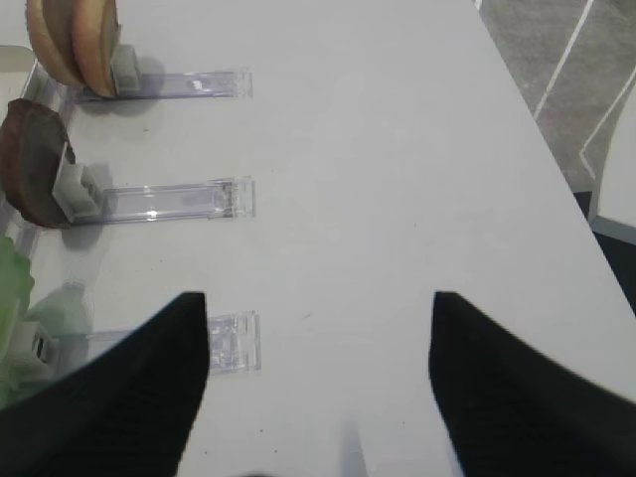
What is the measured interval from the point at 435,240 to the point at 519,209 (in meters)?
0.081

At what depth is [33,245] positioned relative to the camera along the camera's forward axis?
332 millimetres

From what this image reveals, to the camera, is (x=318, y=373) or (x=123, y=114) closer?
(x=318, y=373)

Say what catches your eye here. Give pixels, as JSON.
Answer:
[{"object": "clear rack", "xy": [170, 202]}]

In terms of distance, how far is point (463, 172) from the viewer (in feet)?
1.344

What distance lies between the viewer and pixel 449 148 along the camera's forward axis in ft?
1.395

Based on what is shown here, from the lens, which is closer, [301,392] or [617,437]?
[617,437]

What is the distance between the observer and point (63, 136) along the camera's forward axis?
32.0cm

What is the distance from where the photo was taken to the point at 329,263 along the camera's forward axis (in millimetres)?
344

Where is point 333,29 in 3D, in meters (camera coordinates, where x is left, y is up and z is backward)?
(-0.013, 0.205, -0.514)

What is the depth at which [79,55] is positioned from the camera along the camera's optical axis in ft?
1.159

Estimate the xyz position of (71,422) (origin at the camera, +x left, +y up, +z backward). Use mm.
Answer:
(32, -26, -64)

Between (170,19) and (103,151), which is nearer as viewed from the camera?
(103,151)

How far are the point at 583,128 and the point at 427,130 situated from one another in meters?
1.453

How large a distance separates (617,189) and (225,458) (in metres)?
0.368

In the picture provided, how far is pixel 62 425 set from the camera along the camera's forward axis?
0.206 ft

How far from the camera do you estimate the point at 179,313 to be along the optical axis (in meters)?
0.102

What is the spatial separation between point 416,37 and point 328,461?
1.386 ft
